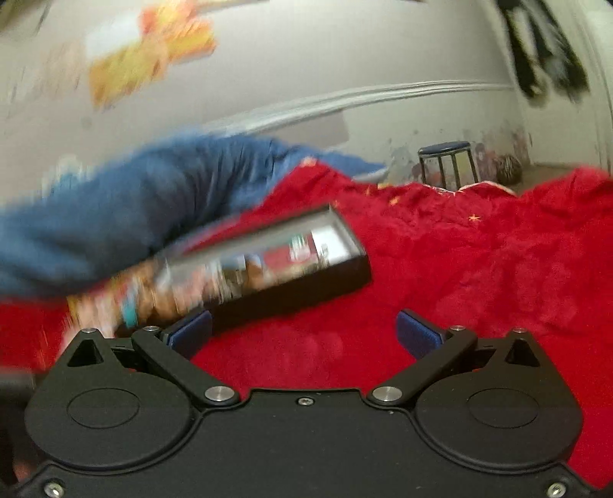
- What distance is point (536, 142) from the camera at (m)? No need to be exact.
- The camera is 2.03m from point (536, 142).
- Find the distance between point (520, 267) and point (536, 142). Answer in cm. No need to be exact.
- It's about 298cm.
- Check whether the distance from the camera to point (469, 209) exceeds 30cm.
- yes
